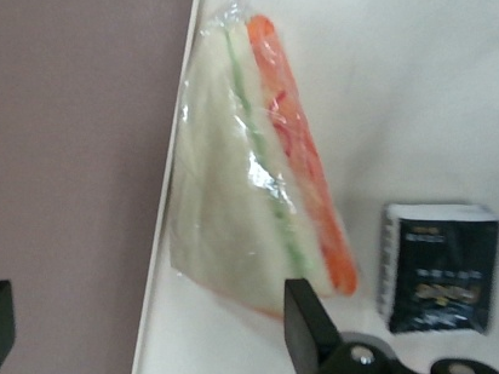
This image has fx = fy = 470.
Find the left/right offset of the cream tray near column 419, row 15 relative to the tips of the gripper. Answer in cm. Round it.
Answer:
13 centimetres right
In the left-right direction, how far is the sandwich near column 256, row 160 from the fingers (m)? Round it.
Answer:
0.05 metres right
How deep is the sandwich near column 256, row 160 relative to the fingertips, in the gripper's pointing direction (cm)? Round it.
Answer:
9 centimetres
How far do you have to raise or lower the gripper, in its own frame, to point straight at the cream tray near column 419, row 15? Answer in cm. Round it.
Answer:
10 centimetres up
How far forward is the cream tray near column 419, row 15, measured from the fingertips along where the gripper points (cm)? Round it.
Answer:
10 centimetres
